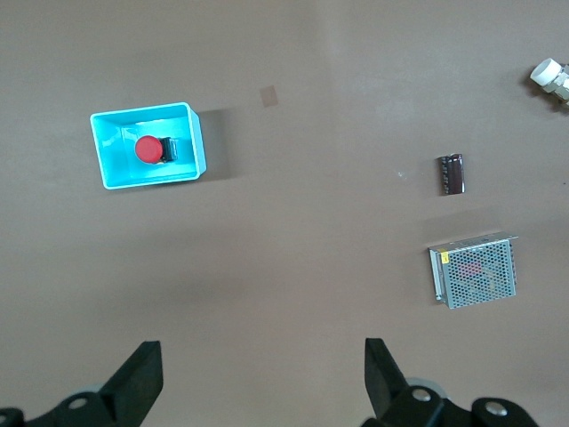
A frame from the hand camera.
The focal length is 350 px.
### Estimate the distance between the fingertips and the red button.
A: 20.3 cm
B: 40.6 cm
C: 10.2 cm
B

